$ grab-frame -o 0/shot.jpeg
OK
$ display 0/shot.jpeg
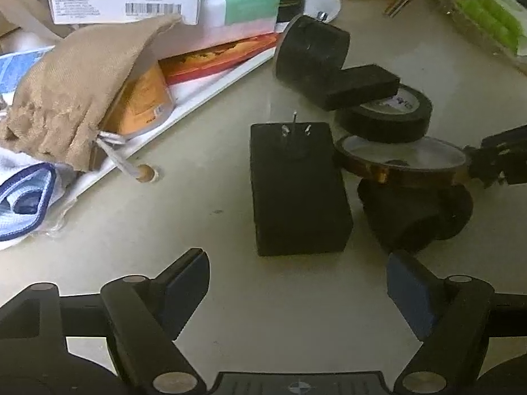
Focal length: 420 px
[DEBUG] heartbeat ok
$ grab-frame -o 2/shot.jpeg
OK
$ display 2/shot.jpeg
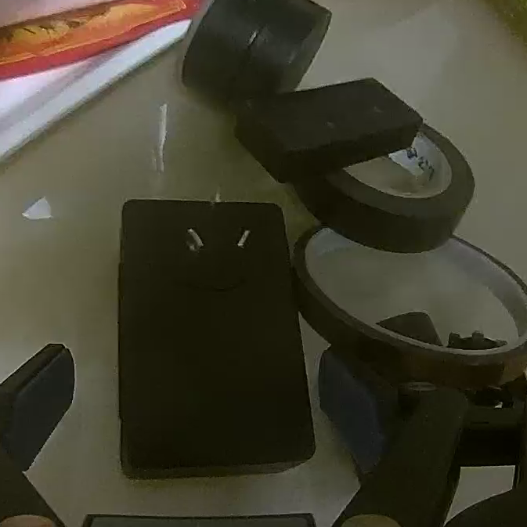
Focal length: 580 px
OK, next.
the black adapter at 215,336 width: 5.3 cm
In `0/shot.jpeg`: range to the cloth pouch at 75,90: 22.1 cm
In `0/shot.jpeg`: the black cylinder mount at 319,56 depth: 30.3 cm
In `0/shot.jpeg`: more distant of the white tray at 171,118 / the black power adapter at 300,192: The white tray
